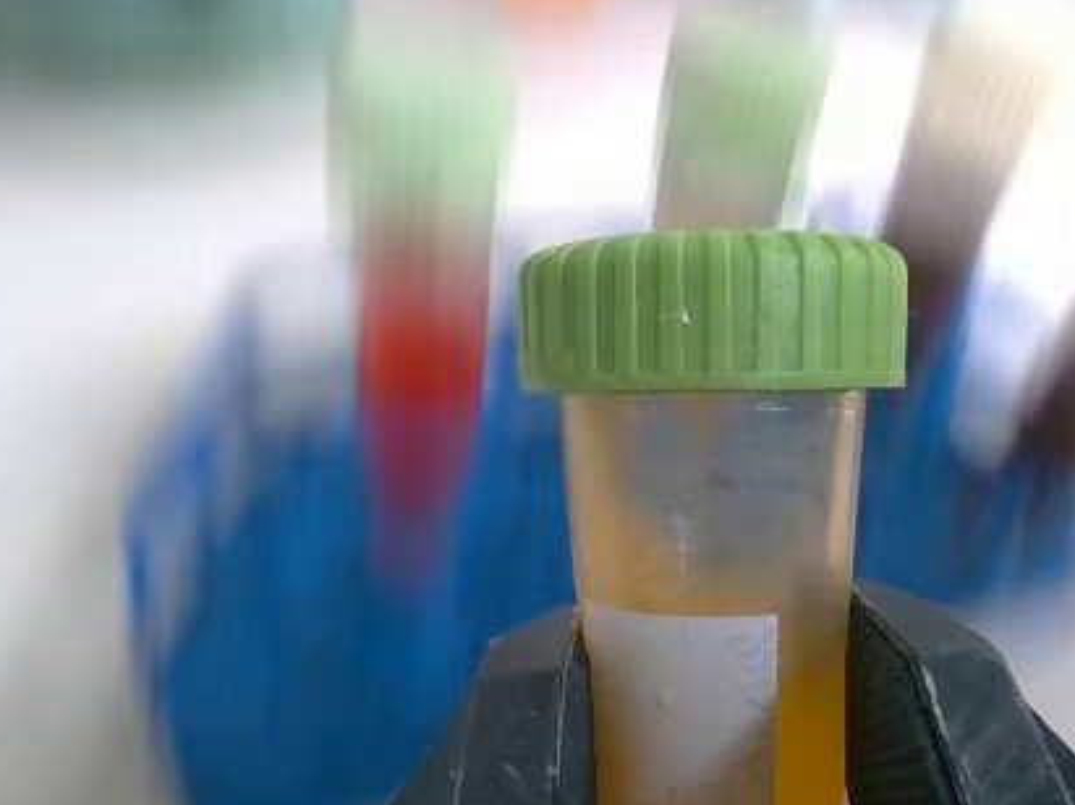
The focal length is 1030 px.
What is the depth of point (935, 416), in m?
0.261
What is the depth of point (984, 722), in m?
0.070
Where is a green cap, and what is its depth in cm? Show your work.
Location: (663, 312)
Opposite edges: (521, 311), (903, 311)
Size in the image = 903 − 521 = 382 px
Physical size ≈ 3.1 cm
Depth = focal length × physical size ÷ size in the image = 1030 × 3.1 ÷ 382 = 8.4 cm
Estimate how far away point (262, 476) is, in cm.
21.9
